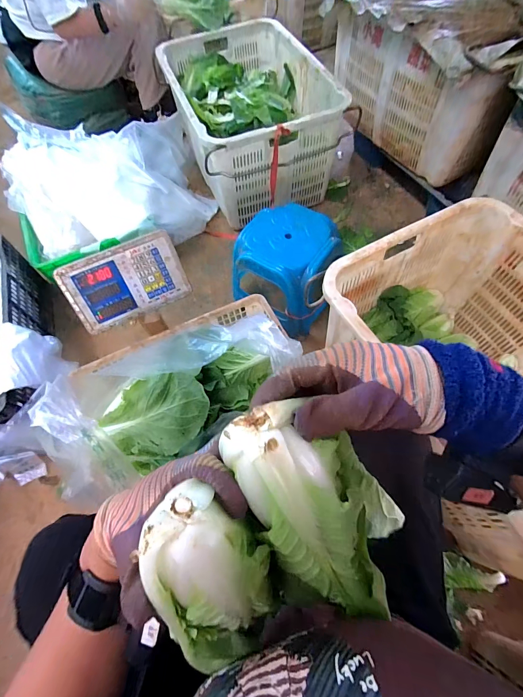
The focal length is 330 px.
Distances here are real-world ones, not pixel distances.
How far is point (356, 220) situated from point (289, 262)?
1.749 feet

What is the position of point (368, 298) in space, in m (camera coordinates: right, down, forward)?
(0.280, -0.130, 0.853)

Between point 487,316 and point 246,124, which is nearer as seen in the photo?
point 487,316

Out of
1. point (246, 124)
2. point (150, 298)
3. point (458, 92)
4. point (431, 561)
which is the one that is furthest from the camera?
point (246, 124)

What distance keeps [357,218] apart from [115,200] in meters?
0.854

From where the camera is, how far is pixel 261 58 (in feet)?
4.150

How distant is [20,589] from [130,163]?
119.3cm

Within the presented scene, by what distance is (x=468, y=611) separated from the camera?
0.690m

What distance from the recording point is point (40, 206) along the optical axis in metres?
1.066

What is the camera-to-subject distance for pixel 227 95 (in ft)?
3.616

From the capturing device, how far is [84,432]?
1.375 ft

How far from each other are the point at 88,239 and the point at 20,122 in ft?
1.571

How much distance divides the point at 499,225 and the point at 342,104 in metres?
0.574

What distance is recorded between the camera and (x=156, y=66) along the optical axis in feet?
4.017

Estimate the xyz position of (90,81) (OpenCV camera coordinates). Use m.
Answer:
(-0.686, -1.074, 1.311)

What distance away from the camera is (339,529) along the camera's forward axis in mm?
217

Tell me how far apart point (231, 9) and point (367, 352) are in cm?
172.3

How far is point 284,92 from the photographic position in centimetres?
123.4

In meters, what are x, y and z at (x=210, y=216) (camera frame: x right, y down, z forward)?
(-0.190, -0.492, 1.219)

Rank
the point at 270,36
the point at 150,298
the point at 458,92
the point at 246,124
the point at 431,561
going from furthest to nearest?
the point at 270,36 > the point at 246,124 > the point at 458,92 > the point at 150,298 > the point at 431,561

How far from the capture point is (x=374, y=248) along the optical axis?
68.2 cm

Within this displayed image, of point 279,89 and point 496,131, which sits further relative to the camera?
point 279,89

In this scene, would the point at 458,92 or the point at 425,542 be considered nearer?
the point at 425,542
